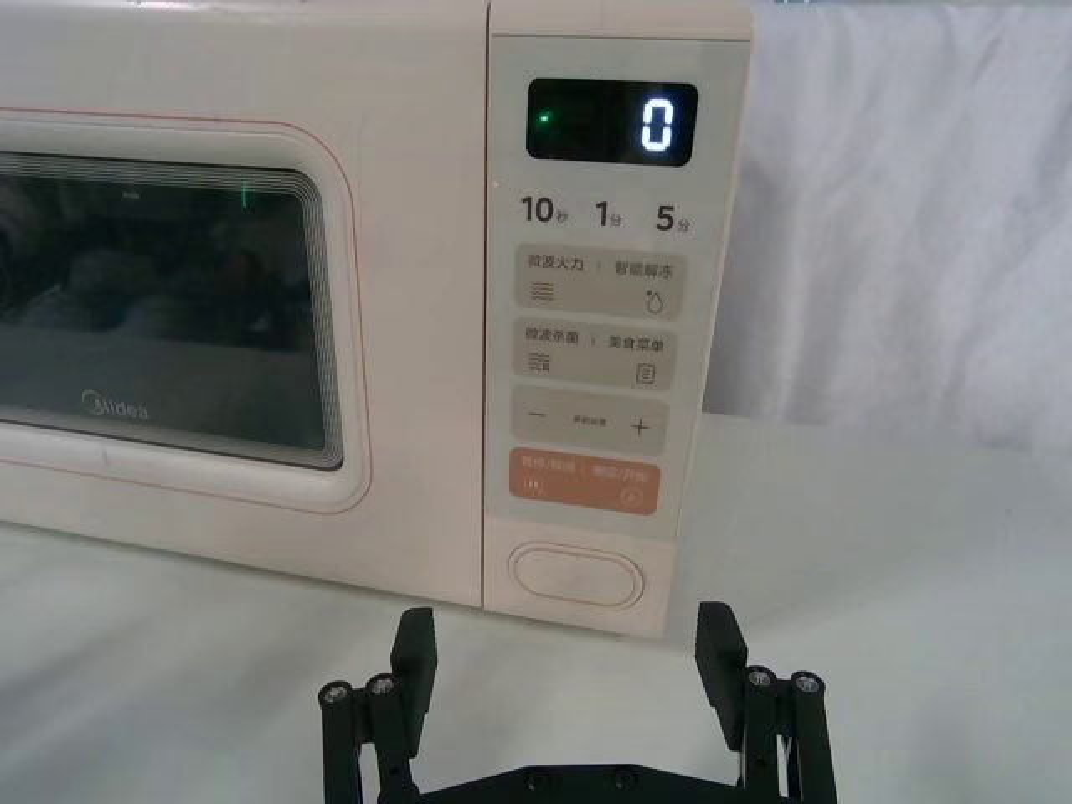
Operator: How wide is the display at (x=612, y=123) where the fingers would close on it? In millimeters, please. A rough figure will do. Just the number.
Robot: 25
Operator: Work out how long the orange key at (x=583, y=483) is. In millimeters, please. A rough figure will do. Just the number.
Robot: 60
Operator: When you look at this photo, can you tell me which of the two, the button at (x=580, y=577) or the display at (x=612, y=123), is positioned farther away from the camera that took it?
Robot: button
Operator: What is the true length of the display at (x=612, y=123), not its size in pixels? In millimeters, please. A rough figure will do. Just the number.
Robot: 53
